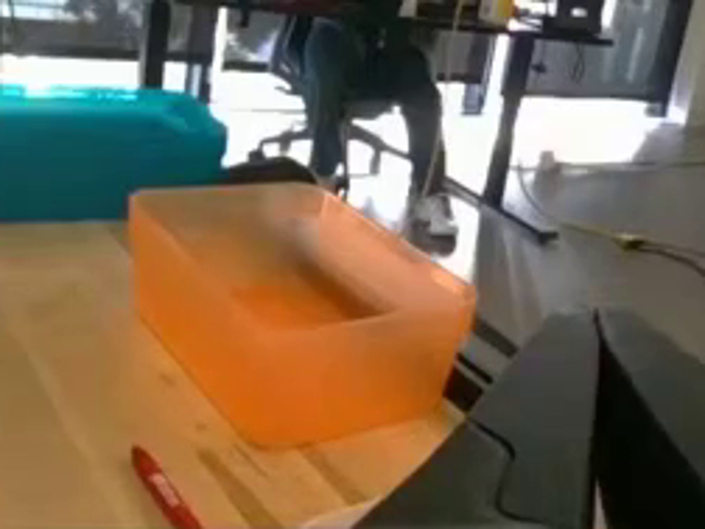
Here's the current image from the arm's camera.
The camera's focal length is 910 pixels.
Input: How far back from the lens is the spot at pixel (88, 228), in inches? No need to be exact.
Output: Approximately 26 inches
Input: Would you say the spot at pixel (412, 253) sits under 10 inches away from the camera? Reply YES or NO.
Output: NO
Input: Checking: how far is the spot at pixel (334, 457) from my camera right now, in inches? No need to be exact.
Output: Approximately 18 inches
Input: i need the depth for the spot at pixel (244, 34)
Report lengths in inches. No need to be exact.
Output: Approximately 151 inches
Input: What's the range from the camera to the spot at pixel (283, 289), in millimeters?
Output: Approximately 605 millimeters
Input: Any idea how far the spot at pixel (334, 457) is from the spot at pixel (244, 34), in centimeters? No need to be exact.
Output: Approximately 357 centimeters
